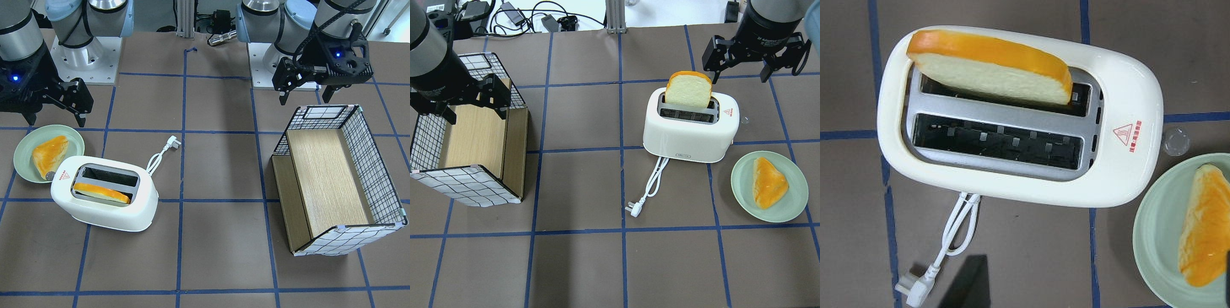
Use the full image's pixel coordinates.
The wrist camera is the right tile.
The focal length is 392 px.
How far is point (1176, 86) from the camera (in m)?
0.47
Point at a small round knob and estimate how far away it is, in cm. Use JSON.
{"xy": [1176, 142], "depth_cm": 32.4}
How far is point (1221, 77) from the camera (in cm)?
46.8
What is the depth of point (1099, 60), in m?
0.30
